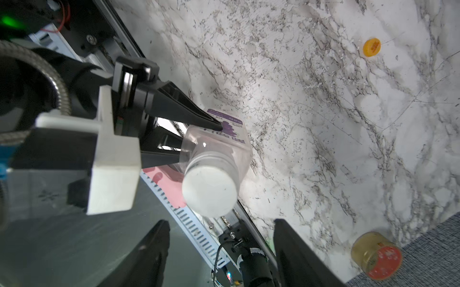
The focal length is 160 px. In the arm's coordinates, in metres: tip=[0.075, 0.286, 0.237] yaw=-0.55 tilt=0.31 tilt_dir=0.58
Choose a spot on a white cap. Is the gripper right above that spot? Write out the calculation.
White cap: pixel (211, 182)
Going straight down, the gripper lands at: (219, 201)
Gap right in the picture ≈ -0.006 m
Gap up in the picture ≈ 0.015 m
Picture right, in the arm's axes = (cos(yaw), sin(yaw)) = (cos(-0.55), sin(-0.55)) = (0.853, -0.523)
Picture up, in the arm's axes = (-sin(yaw), cos(yaw)) = (0.523, 0.853)
Move = gap right · picture right + gap up · picture up = -0.006 · (0.853, -0.523) + 0.015 · (0.523, 0.853) = (0.003, 0.016) m
New position = tip + move = (0.075, 0.286) + (0.003, 0.016) = (0.078, 0.302) m
Length of the move = √(0.003² + 0.016²) = 0.016 m
Lined up (within 0.02 m)? 0.016 < 0.02, so yes
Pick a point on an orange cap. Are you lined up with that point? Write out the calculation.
Orange cap: pixel (371, 48)
Going straight down, the gripper lands at: (219, 201)
Gap right in the picture ≈ 0.315 m
Gap up in the picture ≈ 0.172 m
Picture right, in the arm's axes = (cos(yaw), sin(yaw)) = (cos(-0.55), sin(-0.55)) = (0.853, -0.523)
Picture up, in the arm's axes = (-sin(yaw), cos(yaw)) = (0.523, 0.853)
Move = gap right · picture right + gap up · picture up = 0.315 · (0.853, -0.523) + 0.172 · (0.523, 0.853) = (0.359, -0.018) m
New position = tip + move = (0.075, 0.286) + (0.359, -0.018) = (0.434, 0.268) m
Length of the move = √(0.359² + (-0.018)²) = 0.359 m
Lined up (within 0.02 m)? 0.359 ≥ 0.02, so no
